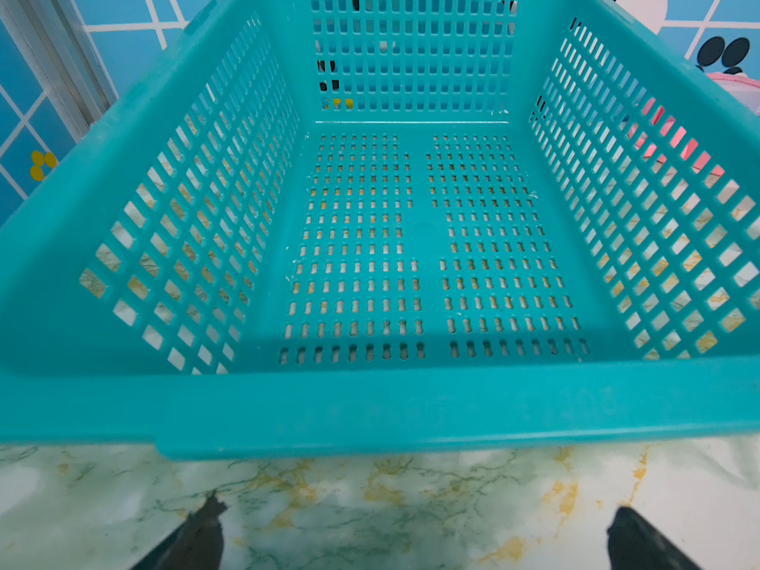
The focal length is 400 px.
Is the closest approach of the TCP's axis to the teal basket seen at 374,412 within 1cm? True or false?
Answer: False
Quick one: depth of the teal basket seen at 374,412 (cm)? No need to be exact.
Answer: I'd say 8cm.
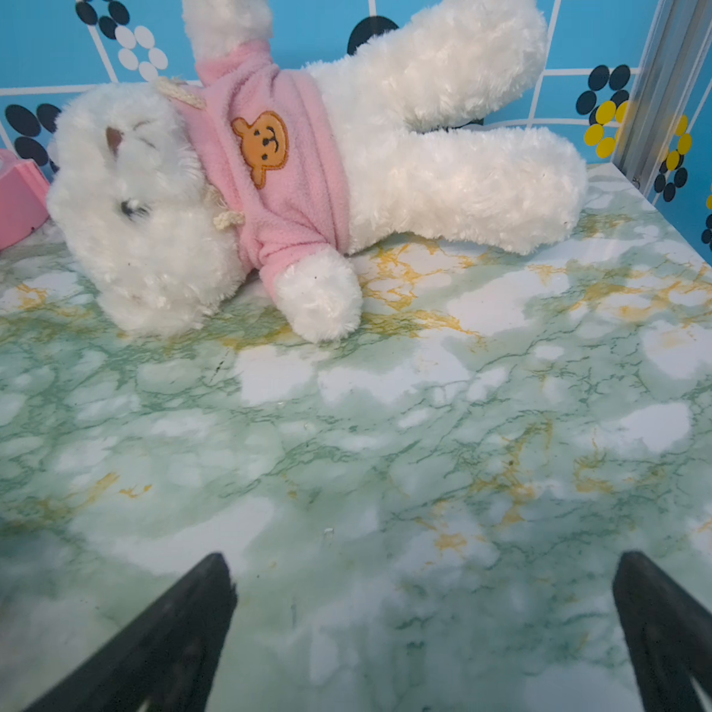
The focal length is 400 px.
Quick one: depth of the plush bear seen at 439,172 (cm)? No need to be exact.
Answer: I'd say 25cm.
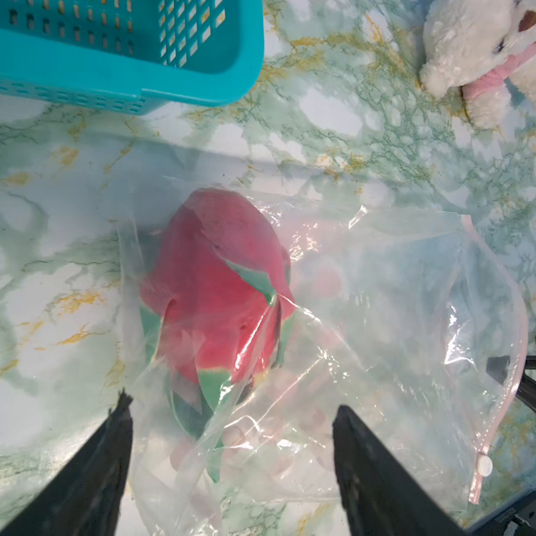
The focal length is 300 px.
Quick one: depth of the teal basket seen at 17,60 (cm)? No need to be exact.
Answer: I'd say 11cm.
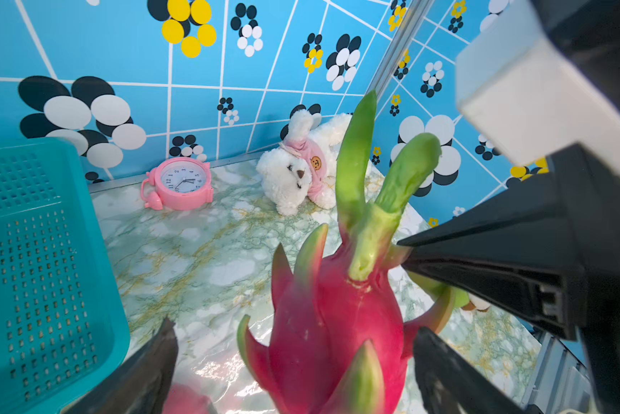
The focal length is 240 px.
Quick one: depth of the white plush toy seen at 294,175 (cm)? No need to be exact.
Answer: I'd say 52cm.
